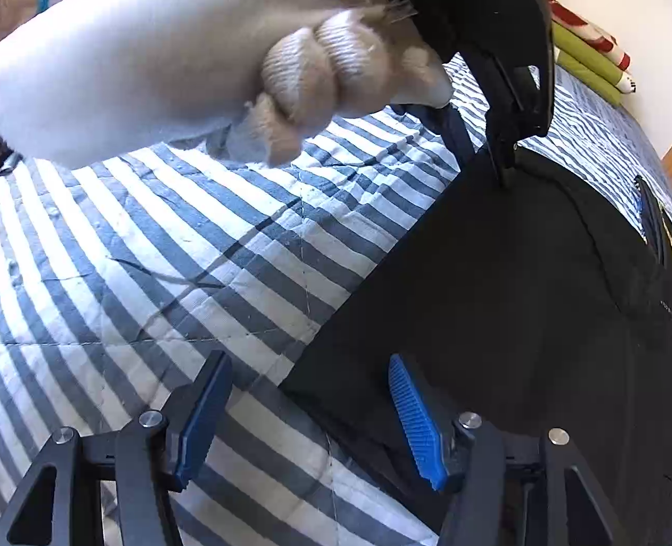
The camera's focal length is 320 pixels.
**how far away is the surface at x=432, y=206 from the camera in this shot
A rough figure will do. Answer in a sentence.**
The surface at x=432, y=206 sits 177 millimetres from the camera.

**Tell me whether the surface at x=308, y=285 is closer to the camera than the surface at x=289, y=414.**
no

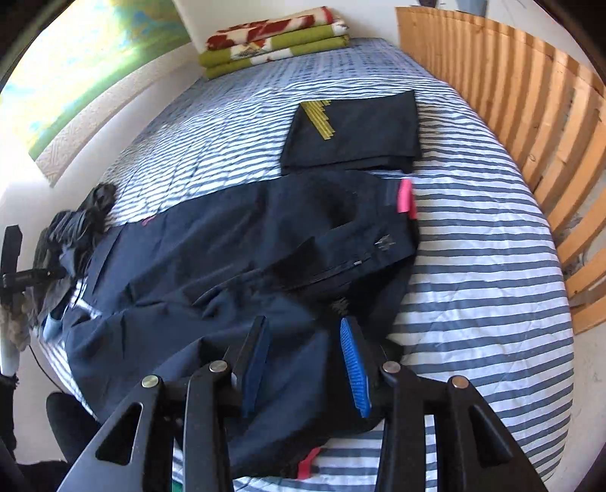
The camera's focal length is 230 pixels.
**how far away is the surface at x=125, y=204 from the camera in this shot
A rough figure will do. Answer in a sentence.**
The surface at x=125, y=204 sits 480 millimetres from the camera.

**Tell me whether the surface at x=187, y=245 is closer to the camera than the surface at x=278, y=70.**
yes

